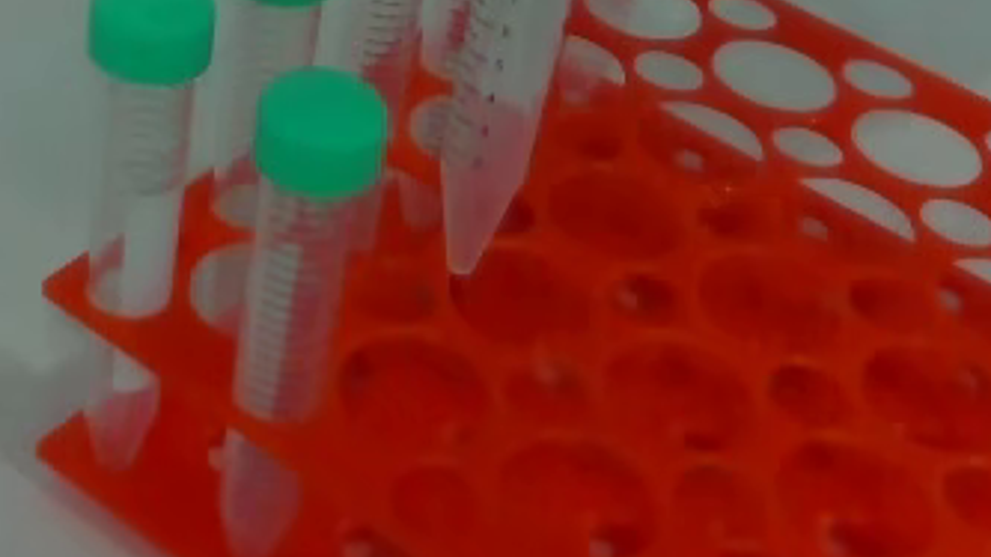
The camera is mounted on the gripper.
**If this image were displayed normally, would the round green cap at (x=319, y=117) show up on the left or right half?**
left

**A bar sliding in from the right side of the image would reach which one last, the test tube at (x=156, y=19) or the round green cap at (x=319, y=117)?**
the test tube

